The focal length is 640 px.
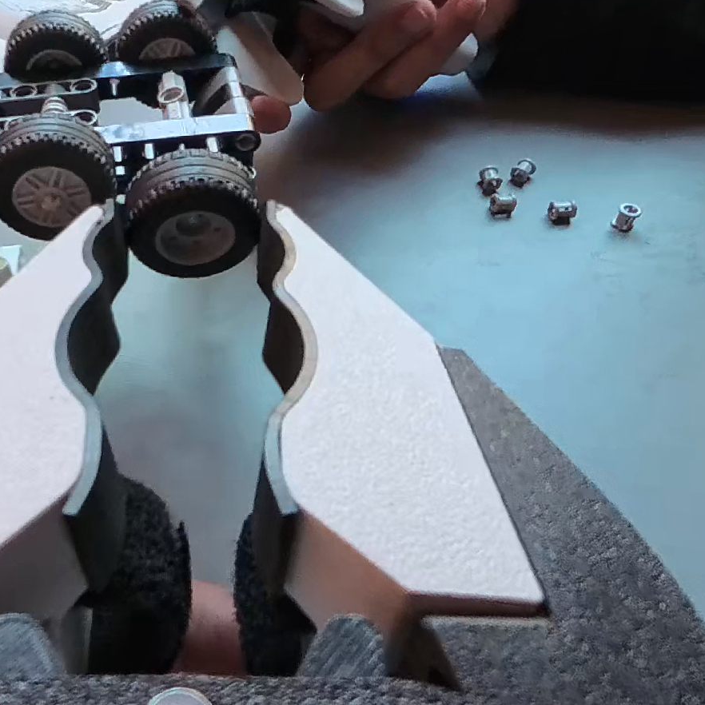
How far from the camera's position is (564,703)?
65 mm

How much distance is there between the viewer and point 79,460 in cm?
7.2

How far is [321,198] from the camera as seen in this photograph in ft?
0.878

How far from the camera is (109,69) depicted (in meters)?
0.167

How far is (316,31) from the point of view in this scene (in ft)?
0.843

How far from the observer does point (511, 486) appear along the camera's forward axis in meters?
0.084

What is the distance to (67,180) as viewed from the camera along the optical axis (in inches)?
5.17

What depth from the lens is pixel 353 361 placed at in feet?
0.316

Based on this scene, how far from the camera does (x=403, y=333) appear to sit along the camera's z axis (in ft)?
0.340
